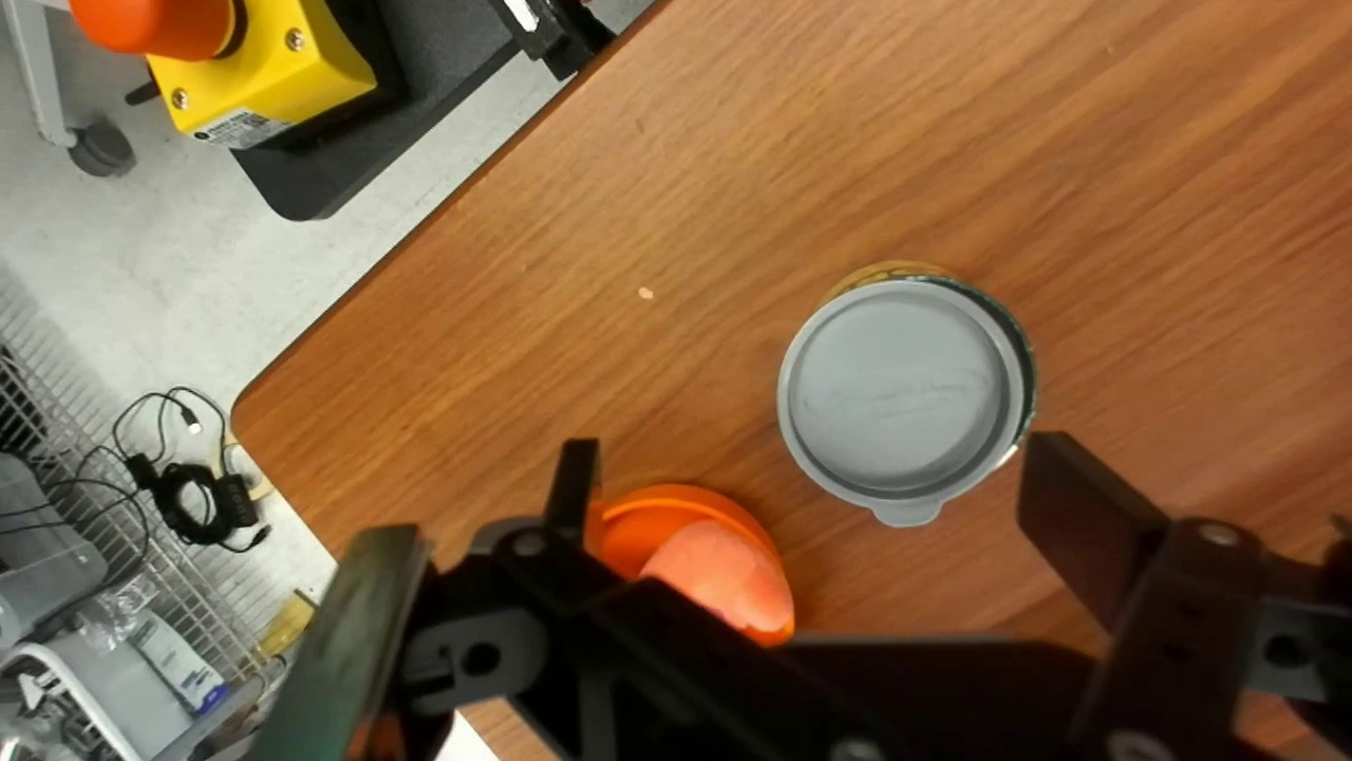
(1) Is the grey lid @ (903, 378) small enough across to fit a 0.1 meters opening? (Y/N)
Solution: Y
